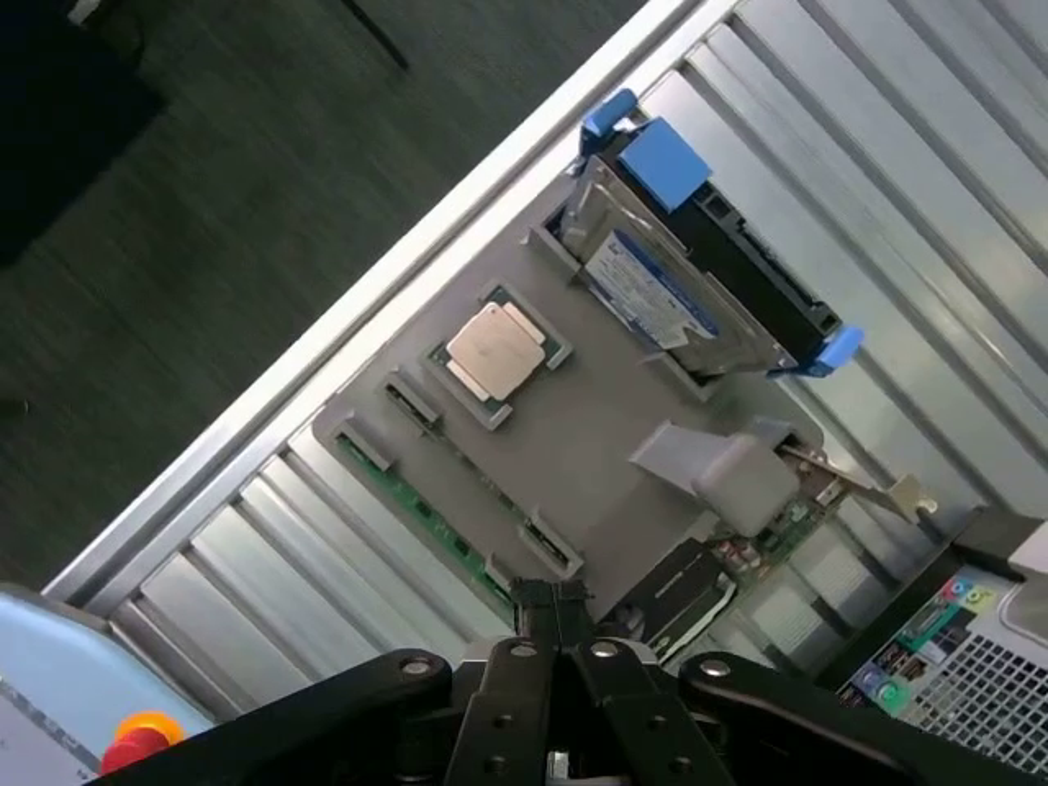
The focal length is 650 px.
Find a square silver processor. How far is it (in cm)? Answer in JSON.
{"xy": [496, 351], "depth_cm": 34.9}
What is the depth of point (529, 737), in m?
0.080
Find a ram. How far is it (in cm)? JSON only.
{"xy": [424, 510], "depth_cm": 35.2}
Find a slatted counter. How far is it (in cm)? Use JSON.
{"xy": [917, 148], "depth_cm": 37.8}
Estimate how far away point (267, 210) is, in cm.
120.6
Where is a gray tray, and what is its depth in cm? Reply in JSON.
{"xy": [605, 442], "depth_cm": 36.6}
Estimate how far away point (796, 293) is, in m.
0.219
